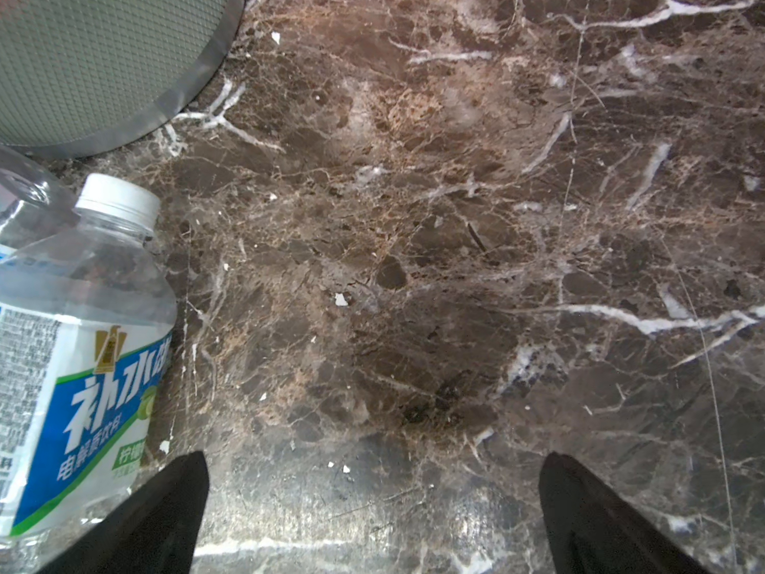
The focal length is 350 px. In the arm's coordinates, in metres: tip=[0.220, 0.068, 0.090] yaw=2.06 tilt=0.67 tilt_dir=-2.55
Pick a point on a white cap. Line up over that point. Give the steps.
White cap: at (111, 196)
Going straight down, the gripper lands at: (381, 418)
Gap right in the image ≈ -0.117 m
Gap up in the image ≈ 0.096 m
Image right, in the arm's axes = (cos(yaw), sin(yaw)) = (cos(2.06), sin(2.06)) = (-0.470, 0.883)
Image up, in the arm's axes = (-sin(yaw), cos(yaw)) = (-0.883, -0.470)
Move = gap right × image right + gap up × image up = -0.117 × (-0.470, 0.883) + 0.096 × (-0.883, -0.470) = (-0.030, -0.148) m
Goal = tip + move = (0.220, 0.068) + (-0.030, -0.148) = (0.190, -0.080) m
Length of the move = √((-0.030)² + (-0.148)²) = 0.151 m
Already lined up (within 0.02 m)? 0.151 ≥ 0.02, so no
